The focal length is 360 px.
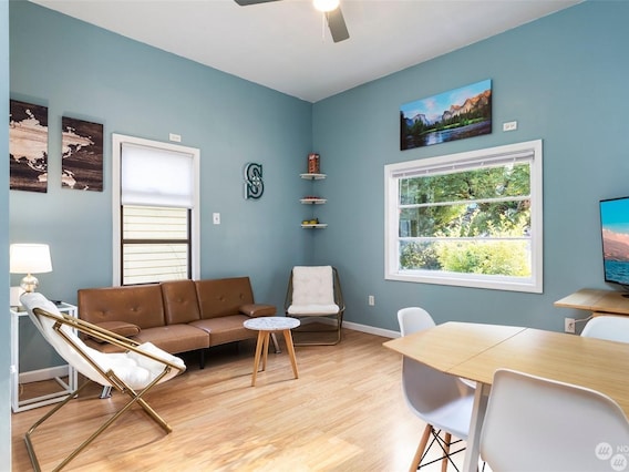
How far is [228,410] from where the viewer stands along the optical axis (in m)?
2.64

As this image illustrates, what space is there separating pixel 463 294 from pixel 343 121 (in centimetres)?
277

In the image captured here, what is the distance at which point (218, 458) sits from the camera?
2.07 metres

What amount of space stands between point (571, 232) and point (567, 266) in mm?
305

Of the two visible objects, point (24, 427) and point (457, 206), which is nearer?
point (24, 427)

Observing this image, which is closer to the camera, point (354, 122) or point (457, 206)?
point (457, 206)

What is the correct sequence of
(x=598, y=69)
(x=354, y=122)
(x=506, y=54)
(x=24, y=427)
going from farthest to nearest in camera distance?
(x=354, y=122)
(x=506, y=54)
(x=598, y=69)
(x=24, y=427)

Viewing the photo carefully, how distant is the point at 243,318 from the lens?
12.9 feet

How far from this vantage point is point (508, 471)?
40.9 inches

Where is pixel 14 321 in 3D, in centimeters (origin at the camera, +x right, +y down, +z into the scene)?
(-216, 62, 271)

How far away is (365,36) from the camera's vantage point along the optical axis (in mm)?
3585

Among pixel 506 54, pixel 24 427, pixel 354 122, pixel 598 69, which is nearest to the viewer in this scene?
pixel 24 427

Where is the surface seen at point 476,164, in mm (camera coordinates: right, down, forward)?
(1718, -755, 3782)

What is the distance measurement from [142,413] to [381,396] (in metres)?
1.76

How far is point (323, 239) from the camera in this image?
17.4 feet

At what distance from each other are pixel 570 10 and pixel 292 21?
8.05ft

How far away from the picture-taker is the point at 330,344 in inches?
168

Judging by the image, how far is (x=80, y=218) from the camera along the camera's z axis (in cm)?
342

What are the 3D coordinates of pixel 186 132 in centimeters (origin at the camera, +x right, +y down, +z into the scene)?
(-143, -117, 415)

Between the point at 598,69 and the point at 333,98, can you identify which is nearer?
the point at 598,69

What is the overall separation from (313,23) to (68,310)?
3.26 meters

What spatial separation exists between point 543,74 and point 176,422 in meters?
4.16

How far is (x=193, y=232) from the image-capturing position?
13.8 feet
